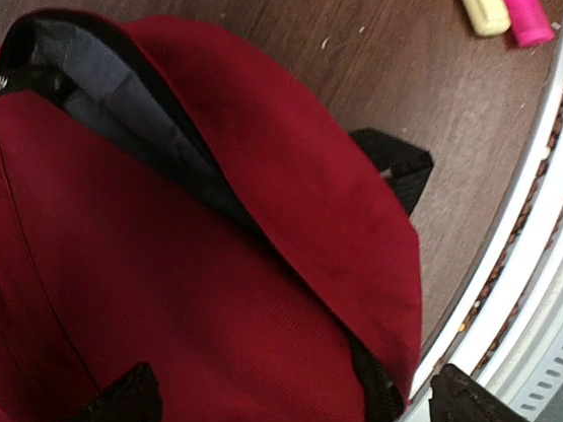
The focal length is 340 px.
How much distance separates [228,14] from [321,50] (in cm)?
6.2

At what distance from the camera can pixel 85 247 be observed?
142 mm

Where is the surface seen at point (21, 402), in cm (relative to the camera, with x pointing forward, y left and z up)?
(13.4, 14.8, -10.7)

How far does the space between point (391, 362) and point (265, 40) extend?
0.178m

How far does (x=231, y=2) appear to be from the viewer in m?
0.183

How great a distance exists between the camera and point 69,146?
148 millimetres

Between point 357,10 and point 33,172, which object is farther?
point 357,10

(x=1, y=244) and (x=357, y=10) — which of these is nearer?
(x=1, y=244)

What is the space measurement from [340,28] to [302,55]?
2.7cm

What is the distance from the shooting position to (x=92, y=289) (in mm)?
144

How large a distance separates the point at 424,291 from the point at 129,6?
0.272 meters

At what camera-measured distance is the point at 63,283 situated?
14.8 centimetres

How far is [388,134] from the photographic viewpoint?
0.180m

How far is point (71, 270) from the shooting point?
14.6 cm

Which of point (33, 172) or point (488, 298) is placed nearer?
point (33, 172)

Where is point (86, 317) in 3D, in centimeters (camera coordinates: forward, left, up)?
(14.8, 9.9, -5.3)

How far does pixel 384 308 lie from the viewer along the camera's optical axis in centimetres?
12.0

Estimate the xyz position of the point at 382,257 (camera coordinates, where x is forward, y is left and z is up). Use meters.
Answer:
(0.129, -0.040, -0.018)

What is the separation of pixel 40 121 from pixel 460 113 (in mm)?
233

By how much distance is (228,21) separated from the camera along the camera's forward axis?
0.609 ft

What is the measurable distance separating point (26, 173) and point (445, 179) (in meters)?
0.229
